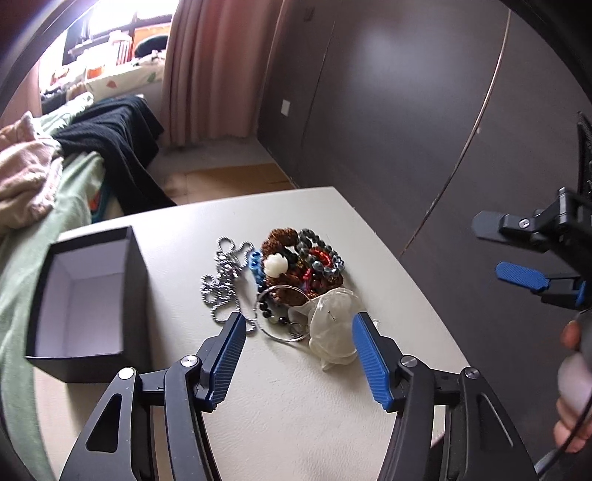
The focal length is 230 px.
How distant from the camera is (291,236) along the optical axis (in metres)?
0.221

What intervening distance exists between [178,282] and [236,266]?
0.058 m

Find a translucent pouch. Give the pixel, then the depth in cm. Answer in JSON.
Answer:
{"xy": [333, 326], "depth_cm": 16.3}

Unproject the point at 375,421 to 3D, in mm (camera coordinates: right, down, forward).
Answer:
(61, 130, 137)

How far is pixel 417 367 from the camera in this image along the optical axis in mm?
67

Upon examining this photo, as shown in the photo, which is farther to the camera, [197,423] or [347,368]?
[347,368]

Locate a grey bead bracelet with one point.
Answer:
[326, 255]

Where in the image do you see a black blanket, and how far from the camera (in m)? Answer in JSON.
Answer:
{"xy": [118, 144], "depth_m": 0.434}

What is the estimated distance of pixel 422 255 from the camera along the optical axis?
1.890 ft

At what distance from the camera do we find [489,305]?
0.396m

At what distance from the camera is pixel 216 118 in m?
1.221

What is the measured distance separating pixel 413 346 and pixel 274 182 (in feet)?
3.619

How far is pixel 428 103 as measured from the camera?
16.70 inches

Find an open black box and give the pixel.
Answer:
[85,296]

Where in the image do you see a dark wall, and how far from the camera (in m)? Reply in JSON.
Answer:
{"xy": [407, 111], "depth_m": 0.492}

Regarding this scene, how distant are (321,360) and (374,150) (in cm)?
67.7

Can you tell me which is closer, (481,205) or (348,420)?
(348,420)

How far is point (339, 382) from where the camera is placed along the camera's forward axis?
0.522ft

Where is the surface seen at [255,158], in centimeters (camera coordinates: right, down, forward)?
(-26.3, -60.8, 130.8)

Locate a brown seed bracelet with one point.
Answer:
(283,241)

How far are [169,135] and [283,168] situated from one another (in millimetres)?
792

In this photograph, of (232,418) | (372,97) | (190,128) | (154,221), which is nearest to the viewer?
(232,418)

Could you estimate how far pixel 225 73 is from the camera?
3.295 feet
